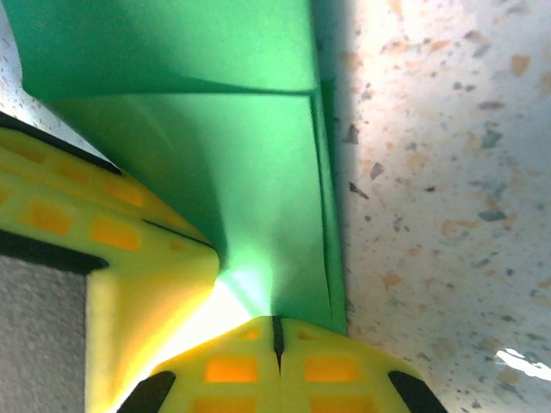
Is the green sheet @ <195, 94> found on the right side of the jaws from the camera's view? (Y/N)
N.
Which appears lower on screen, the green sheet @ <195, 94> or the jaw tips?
The jaw tips.
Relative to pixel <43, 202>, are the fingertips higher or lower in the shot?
Lower.
